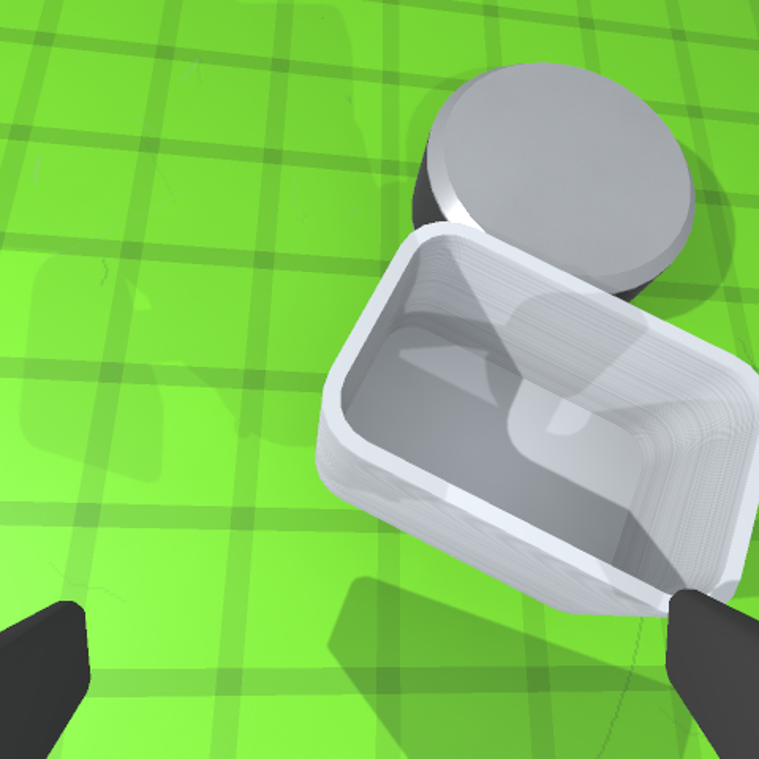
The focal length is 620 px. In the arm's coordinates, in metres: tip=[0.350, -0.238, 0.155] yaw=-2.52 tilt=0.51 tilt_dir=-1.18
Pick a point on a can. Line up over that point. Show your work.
Can: at (560, 173)
Going straight down, the gripper lands at: (351, 626)
Offset right in the picture: about 0.059 m
Offset up in the picture: about 0.124 m
Picture right, in the arm's axes = (cos(yaw), sin(yaw)) = (cos(-2.52), sin(-2.52)) = (-0.813, -0.582)
Picture up, in the arm's axes = (-sin(yaw), cos(yaw)) = (0.582, -0.813)
Move = offset right * picture right + offset up * picture up = 0.059 * (-0.813, -0.582) + 0.124 * (0.582, -0.813) = (0.024, -0.135) m
New position = tip + move = (0.350, -0.238) + (0.024, -0.135) = (0.374, -0.373) m
Distance to move = sqrt(0.024^2 + (-0.135)^2) = 0.137 m
Lined up before the move (within 0.02 m)? 0.137 >= 0.02, so no
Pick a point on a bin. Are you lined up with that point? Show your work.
Bin: at (546, 429)
Going straight down, the gripper lands at: (351, 626)
Offset right in the picture: about 0.060 m
Offset up in the picture: about 0.054 m
Picture right, in the arm's axes = (cos(yaw), sin(yaw)) = (cos(-2.52), sin(-2.52)) = (-0.813, -0.582)
Picture up, in the arm's axes = (-sin(yaw), cos(yaw)) = (0.582, -0.813)
Move = offset right * picture right + offset up * picture up = 0.060 * (-0.813, -0.582) + 0.054 * (0.582, -0.813) = (-0.017, -0.079) m
New position = tip + move = (0.350, -0.238) + (-0.017, -0.079) = (0.333, -0.317) m
Distance to move = sqrt((-0.017)^2 + (-0.079)^2) = 0.081 m
Lined up (within 0.02 m)? 0.081 >= 0.02, so no
